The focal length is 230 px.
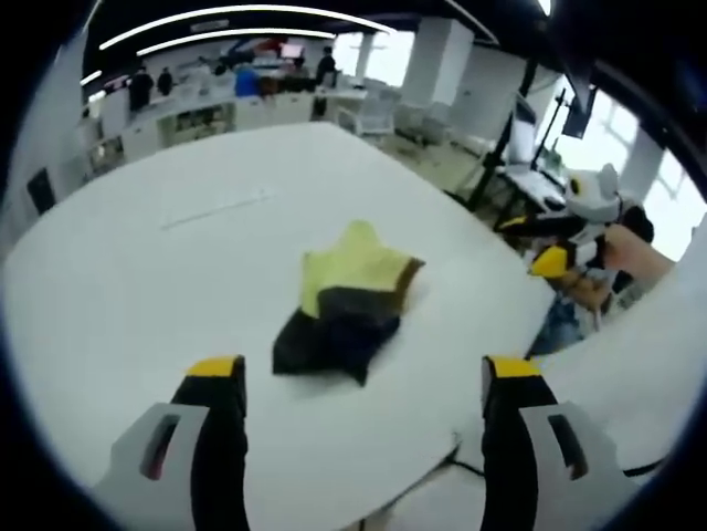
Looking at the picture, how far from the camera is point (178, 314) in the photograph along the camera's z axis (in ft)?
0.836

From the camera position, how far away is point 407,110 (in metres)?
2.917

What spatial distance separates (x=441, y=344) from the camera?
312mm

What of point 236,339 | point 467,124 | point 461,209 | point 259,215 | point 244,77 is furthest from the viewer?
point 467,124

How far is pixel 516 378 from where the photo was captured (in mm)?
79

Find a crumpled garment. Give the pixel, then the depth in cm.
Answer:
(346,301), 23.3 cm

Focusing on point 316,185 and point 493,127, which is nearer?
point 316,185

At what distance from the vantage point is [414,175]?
71.3 centimetres

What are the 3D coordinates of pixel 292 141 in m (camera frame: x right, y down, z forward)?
(-0.261, -0.441, 0.769)

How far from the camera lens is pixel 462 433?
0.717ft

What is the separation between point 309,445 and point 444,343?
0.754 feet

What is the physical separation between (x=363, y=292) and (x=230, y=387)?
0.195 m

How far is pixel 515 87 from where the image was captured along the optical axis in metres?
2.703

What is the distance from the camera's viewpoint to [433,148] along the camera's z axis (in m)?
3.736

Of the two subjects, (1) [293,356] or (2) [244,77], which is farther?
(2) [244,77]

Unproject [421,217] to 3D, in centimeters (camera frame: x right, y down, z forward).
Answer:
(14.0, -10.0, 53.7)

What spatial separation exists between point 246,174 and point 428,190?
0.513 metres

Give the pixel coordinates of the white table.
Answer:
(122,288)

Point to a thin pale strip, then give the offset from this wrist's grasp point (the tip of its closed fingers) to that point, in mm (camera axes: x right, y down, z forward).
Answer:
(217,208), offset (-311, -161, 305)

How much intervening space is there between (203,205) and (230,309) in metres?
0.292
